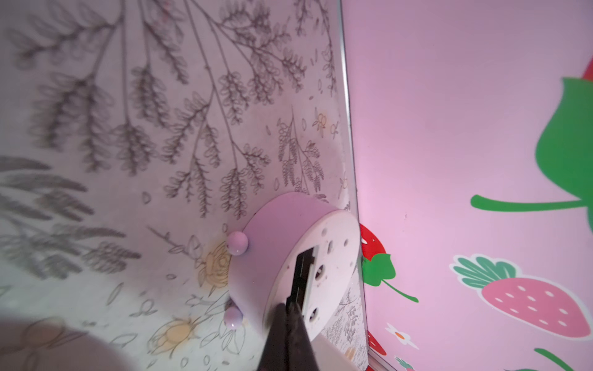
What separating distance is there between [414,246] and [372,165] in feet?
0.335

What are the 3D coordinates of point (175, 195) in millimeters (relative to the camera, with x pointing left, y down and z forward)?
(46, 1, 83)

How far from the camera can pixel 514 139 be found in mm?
121

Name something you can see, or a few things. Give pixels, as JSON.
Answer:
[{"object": "round white alarm clock", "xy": [288, 231]}]

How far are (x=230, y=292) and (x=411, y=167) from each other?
0.163 meters

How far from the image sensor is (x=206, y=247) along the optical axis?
3.88 inches

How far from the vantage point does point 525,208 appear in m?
0.140

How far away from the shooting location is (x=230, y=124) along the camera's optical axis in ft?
0.299

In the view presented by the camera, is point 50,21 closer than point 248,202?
Yes

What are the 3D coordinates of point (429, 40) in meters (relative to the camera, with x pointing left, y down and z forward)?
(-0.082, -0.083, 0.121)

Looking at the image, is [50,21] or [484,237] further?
[484,237]

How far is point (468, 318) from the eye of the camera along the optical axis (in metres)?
0.238

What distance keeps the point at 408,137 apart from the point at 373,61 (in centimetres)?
5.9

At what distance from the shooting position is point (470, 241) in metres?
0.181

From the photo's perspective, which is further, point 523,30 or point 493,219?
point 493,219

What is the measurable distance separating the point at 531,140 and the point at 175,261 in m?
0.196

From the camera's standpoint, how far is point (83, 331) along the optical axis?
0.241 ft

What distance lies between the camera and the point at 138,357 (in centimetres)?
9.0
